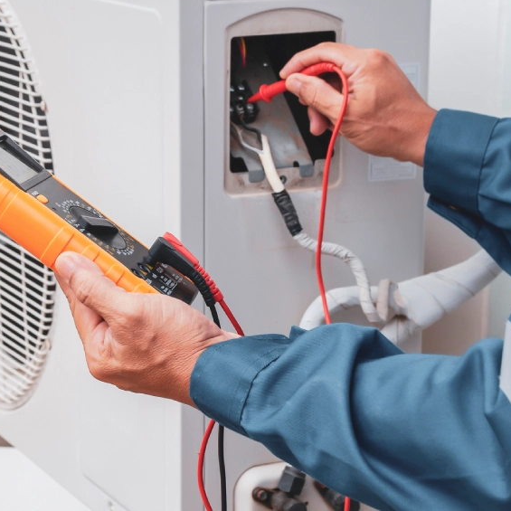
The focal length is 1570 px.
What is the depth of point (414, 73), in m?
1.11
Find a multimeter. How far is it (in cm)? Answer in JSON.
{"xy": [53, 216], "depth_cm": 107.8}
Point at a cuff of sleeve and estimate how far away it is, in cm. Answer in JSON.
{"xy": [457, 157], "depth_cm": 111.1}
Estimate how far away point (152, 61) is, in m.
1.07
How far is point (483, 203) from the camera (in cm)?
111.8
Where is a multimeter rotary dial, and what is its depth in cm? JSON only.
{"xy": [95, 225], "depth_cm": 107.7}
